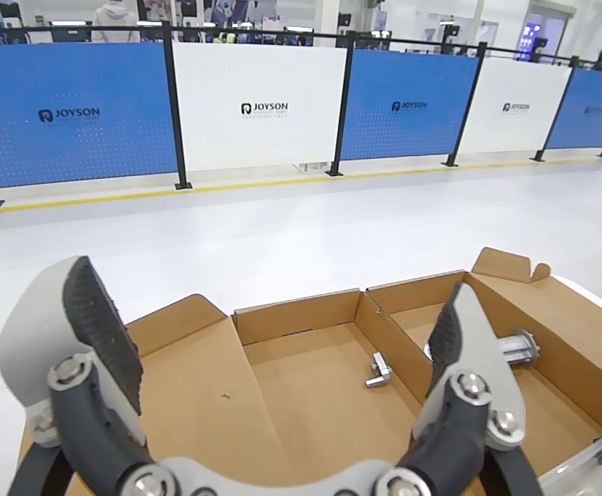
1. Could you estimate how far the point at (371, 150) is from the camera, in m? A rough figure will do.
3.49 m.
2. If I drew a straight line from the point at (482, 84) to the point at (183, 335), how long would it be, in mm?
4114 mm.
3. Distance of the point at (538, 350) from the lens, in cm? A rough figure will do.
49 cm.
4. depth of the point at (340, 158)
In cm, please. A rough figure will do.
339 cm.
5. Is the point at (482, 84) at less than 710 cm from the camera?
Yep.
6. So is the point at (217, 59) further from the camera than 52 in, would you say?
Yep.
